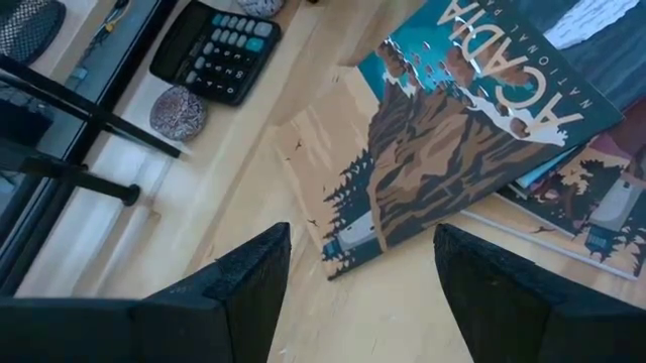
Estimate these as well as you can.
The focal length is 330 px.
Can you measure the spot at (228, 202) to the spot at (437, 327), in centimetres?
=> roughly 22.9 centimetres
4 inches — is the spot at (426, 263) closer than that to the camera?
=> No.
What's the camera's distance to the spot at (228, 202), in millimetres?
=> The camera is 342 millimetres from the spot at (228, 202).
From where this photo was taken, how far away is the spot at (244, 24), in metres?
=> The spot at (244, 24) sits about 0.404 metres away.
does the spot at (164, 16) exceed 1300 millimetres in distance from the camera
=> No.
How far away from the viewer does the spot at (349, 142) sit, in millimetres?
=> Its depth is about 278 millimetres.
